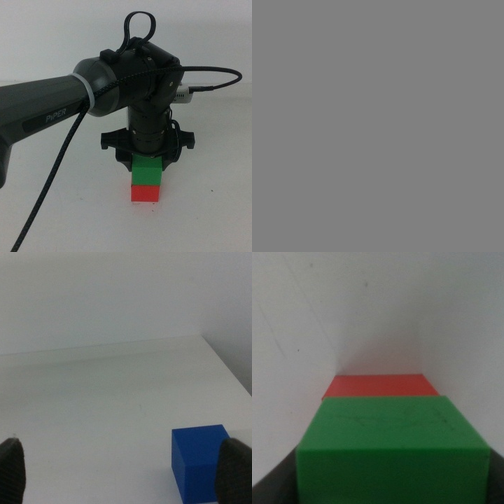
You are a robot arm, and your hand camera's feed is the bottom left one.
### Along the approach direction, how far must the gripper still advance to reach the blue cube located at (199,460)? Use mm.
around 128 mm

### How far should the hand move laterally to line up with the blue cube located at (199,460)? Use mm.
right by 76 mm

